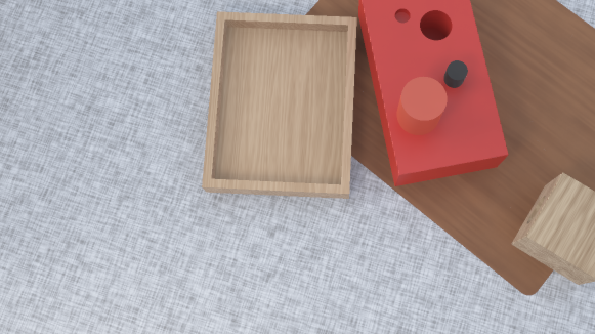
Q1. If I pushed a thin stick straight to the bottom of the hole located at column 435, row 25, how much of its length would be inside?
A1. 4.0 centimetres

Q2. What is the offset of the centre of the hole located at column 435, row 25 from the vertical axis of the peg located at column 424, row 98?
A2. 8.0 centimetres

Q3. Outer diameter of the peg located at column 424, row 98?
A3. 3.5 centimetres

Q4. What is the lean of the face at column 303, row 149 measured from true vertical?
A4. 90 degrees

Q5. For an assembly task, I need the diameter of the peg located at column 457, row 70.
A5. 1.7 centimetres

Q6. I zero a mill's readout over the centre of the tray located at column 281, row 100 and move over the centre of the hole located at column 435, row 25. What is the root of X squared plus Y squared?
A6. 14.4 centimetres

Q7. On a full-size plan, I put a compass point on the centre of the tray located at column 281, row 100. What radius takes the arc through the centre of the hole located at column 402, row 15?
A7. 12.4 centimetres

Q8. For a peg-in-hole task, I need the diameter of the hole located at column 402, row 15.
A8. 1.3 centimetres

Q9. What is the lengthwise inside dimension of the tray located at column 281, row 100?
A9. 14.4 centimetres

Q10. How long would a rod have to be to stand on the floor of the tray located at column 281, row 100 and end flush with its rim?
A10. 1.6 centimetres

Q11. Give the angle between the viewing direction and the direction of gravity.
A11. 12 degrees

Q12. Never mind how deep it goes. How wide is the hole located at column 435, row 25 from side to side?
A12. 2.7 centimetres

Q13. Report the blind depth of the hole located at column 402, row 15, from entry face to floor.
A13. 0.8 centimetres

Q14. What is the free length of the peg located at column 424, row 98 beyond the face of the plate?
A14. 4.6 centimetres

